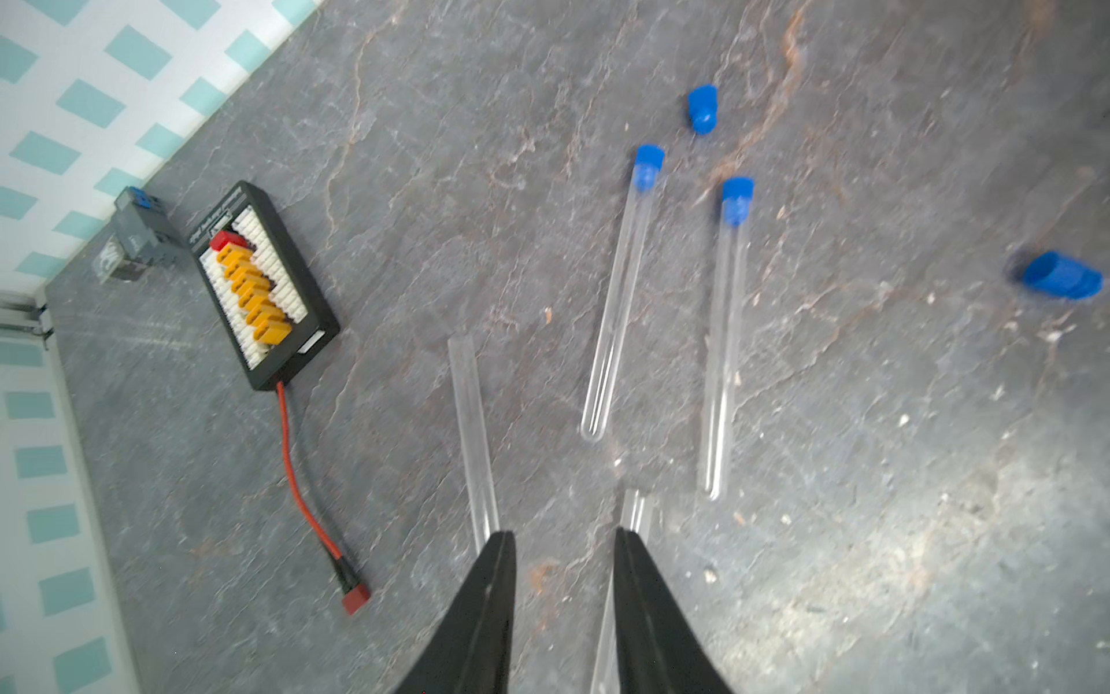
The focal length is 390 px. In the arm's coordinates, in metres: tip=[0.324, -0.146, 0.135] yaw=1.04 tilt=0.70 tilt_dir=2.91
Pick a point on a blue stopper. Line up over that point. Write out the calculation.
Blue stopper: at (703, 97)
Going straight down, the gripper lands at: (615, 479)
Gap right in the image: about 0.057 m
Gap up in the image: about 0.197 m
Image right, in the arm's axes = (cos(yaw), sin(yaw)) = (cos(1.04), sin(1.04)) = (0.506, 0.862)
Image up, in the arm's axes = (-sin(yaw), cos(yaw)) = (-0.862, 0.506)
Move = gap right * image right + gap up * image up = 0.057 * (0.506, 0.862) + 0.197 * (-0.862, 0.506) = (-0.141, 0.149) m
Goal = tip + move = (0.324, -0.146) + (-0.141, 0.149) = (0.183, 0.003) m
Distance to move = sqrt((-0.141)^2 + 0.149^2) = 0.205 m
Lined up to begin with (within 0.02 m)? 0.205 >= 0.02, so no
